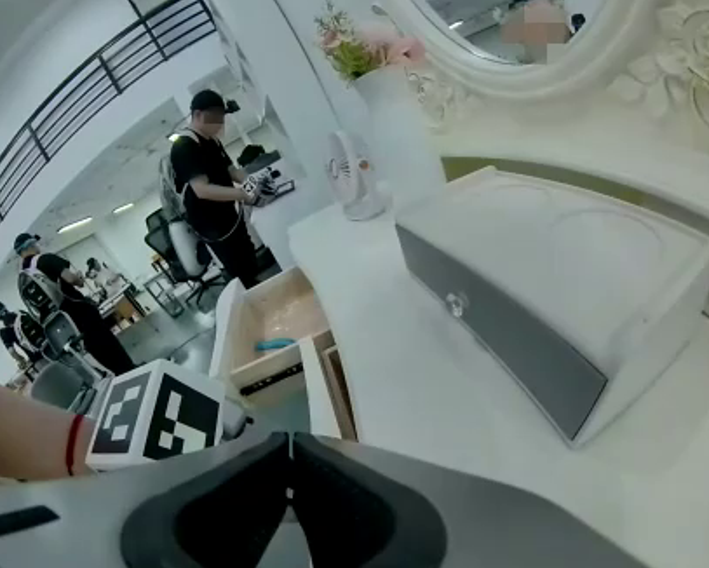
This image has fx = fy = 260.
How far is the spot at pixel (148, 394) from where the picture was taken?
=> 108 mm, roughly.
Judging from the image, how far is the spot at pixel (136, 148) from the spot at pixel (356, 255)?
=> Somewhere around 4318 mm.
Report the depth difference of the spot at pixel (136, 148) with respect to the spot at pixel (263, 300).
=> Roughly 2108 mm.
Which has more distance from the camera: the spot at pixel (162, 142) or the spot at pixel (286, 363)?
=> The more distant is the spot at pixel (162, 142).
